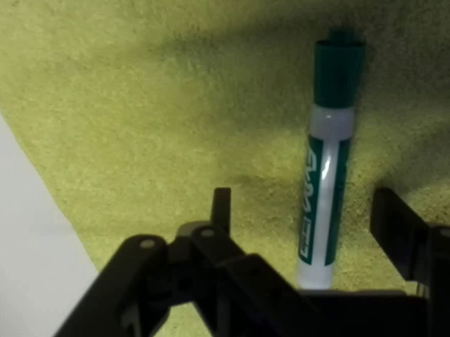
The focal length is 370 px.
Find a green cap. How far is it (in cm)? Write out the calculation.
Location: (337, 51)
Edges: (334, 107), (341, 28)
Apparent span = sqrt((341 - 334)^2 + (107 - 28)^2) = 79 px
Actual span: about 2.9 cm
Depth = focal length * actual span / apparent span = 370 * 2.9 / 79 = 13.6 cm
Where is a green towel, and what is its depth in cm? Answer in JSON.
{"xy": [143, 66], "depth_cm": 16.6}
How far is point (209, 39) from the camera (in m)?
0.15
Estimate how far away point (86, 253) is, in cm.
23.6
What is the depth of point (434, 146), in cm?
15.3
